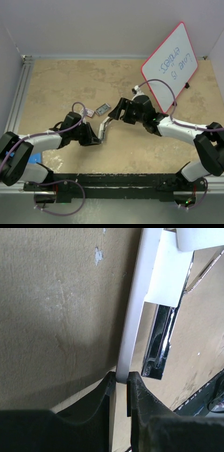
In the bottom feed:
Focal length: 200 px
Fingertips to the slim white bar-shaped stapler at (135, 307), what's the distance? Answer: 5.7 cm
